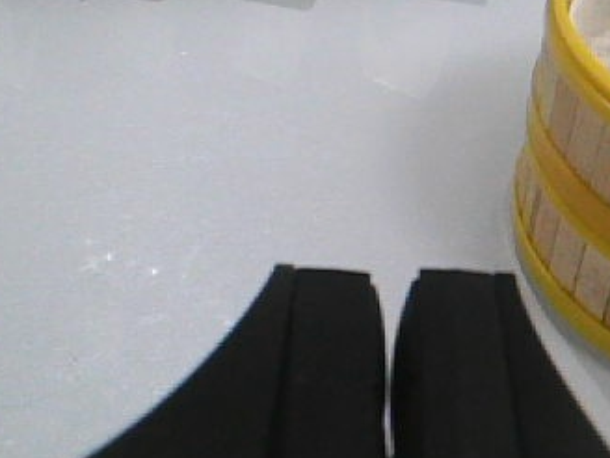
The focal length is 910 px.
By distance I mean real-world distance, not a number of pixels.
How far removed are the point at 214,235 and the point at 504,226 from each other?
0.474ft

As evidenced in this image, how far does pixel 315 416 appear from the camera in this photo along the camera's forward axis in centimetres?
8.7

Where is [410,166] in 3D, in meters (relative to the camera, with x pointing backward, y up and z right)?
(-0.488, 0.033, 0.056)

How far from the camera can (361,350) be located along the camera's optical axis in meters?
0.097

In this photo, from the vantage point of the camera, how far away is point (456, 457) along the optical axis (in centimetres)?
8.2

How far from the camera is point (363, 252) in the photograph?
444 mm

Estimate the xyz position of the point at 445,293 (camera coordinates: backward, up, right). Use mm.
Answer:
(-107, -8, 16)

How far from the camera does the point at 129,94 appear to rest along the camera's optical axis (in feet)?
1.759

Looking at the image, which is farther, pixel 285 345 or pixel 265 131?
pixel 265 131

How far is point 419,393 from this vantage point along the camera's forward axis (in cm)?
9.1

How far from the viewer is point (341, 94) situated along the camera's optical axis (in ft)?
1.754

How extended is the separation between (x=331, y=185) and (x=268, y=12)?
0.567ft

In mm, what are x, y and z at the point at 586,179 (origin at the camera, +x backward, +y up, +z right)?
(-360, 19, 114)

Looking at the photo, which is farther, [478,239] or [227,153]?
[227,153]

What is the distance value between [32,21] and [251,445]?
0.560 m

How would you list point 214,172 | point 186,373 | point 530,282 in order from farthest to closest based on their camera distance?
1. point 214,172
2. point 530,282
3. point 186,373

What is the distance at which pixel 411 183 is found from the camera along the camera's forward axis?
478 millimetres

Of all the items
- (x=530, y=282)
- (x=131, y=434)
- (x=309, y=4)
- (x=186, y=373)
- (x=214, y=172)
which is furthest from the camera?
(x=309, y=4)

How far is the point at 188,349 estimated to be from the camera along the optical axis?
1.331 feet

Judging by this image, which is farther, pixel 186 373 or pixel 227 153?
pixel 227 153

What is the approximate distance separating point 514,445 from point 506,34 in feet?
1.720

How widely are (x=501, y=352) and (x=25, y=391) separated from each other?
0.331 meters

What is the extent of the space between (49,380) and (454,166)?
226 millimetres
